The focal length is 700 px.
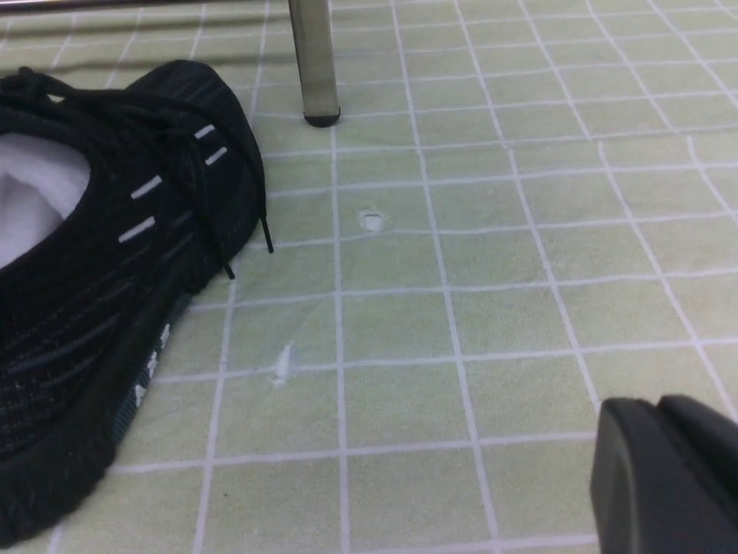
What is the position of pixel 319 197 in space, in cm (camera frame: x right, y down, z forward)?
(-2.6, -4.2, 36.5)

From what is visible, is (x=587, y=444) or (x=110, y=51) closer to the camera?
(x=587, y=444)

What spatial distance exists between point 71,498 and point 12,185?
11.6cm

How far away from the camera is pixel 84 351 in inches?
9.26

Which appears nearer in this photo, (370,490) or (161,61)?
(370,490)

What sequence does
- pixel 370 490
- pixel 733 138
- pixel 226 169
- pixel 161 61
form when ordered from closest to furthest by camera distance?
pixel 370 490, pixel 226 169, pixel 733 138, pixel 161 61

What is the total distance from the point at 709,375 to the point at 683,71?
0.255m

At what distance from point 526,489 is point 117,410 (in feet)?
0.488

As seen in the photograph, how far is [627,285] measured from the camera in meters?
0.313

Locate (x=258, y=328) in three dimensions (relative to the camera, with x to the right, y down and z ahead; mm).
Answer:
(-47, 22, 299)

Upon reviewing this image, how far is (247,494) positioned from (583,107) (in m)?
0.307

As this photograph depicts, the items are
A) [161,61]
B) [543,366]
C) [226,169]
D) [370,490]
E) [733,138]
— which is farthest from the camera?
[161,61]

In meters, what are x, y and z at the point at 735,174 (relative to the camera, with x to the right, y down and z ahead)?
(0.194, -0.054, 0.371)

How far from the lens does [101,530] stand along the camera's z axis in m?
0.234

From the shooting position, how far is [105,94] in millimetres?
303

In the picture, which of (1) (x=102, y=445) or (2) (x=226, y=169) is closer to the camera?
(1) (x=102, y=445)

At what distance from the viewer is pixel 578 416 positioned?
26.2cm

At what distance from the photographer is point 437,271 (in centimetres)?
32.1

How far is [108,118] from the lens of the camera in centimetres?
27.5

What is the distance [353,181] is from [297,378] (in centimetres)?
13.4

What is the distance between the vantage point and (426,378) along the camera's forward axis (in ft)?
0.908

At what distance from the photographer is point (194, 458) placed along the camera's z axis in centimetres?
25.3

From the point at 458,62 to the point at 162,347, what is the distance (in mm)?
290
